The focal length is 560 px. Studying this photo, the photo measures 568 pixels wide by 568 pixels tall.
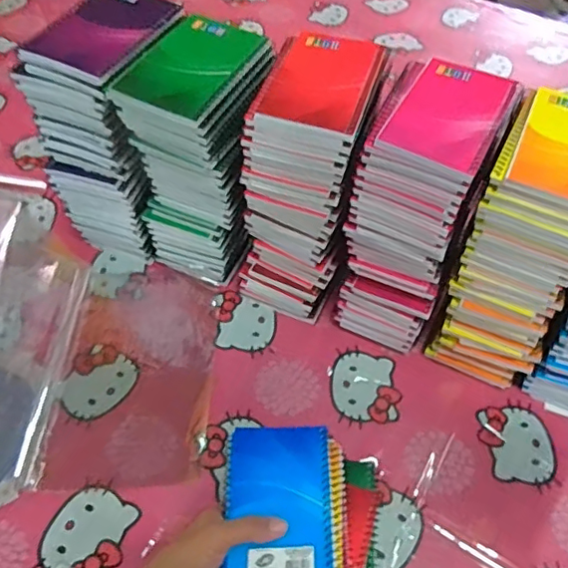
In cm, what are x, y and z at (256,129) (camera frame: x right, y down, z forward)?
(-2.1, -12.6, 46.2)

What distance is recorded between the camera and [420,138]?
0.43 metres

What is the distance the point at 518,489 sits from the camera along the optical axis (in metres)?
0.51

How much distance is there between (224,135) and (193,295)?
214 millimetres

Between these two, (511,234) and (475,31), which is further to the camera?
(475,31)

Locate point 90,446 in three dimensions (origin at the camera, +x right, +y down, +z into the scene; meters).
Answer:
(-0.184, 0.157, 0.550)

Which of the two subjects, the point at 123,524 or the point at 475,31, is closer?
the point at 123,524

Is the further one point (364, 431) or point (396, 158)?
point (364, 431)

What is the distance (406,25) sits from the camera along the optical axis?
103.0 centimetres

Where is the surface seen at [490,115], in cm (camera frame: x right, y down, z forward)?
(16.7, -13.6, 44.1)

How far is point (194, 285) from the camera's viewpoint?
66.4 cm

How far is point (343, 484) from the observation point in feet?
1.55

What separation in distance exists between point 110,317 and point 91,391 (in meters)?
0.09

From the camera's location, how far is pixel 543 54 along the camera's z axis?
97.8cm

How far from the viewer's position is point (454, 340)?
1.816 ft

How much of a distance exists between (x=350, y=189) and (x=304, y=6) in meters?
0.74

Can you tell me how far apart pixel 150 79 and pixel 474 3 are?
0.87m

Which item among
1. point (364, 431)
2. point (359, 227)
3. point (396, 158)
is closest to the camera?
point (396, 158)

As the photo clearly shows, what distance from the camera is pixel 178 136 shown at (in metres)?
0.49

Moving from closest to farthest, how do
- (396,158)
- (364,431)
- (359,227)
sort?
(396,158) → (359,227) → (364,431)

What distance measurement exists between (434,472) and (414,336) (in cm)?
13.8

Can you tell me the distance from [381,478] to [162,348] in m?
0.27

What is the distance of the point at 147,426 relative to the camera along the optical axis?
22.11 inches
